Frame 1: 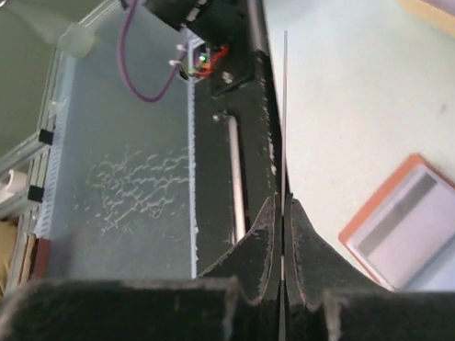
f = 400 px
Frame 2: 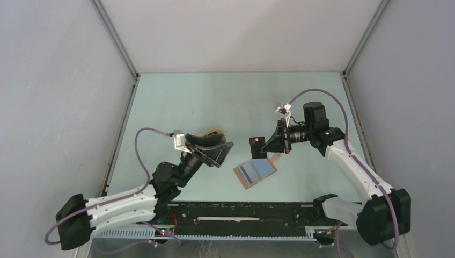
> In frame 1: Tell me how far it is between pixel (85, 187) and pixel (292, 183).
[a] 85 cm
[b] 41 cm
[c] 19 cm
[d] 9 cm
b
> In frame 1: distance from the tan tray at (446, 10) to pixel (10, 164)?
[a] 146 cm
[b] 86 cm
b
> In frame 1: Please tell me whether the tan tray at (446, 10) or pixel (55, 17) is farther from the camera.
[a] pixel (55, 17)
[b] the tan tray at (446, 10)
a
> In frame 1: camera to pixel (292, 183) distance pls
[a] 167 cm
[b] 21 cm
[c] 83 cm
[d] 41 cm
d
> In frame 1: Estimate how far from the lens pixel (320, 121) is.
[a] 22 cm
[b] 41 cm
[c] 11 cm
b
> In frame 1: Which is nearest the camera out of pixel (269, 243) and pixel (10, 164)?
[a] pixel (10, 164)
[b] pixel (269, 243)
b
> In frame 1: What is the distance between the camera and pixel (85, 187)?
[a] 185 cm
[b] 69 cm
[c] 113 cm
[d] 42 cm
b
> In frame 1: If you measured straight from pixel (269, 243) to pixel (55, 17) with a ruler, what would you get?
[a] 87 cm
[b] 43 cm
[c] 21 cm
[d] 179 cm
a
